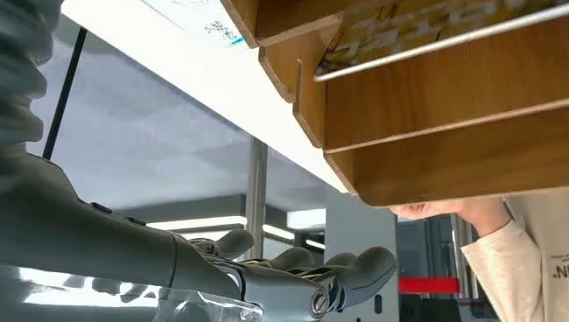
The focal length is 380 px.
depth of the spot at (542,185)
134 mm
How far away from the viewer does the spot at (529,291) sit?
643 mm
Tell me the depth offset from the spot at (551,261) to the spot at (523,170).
-520 mm
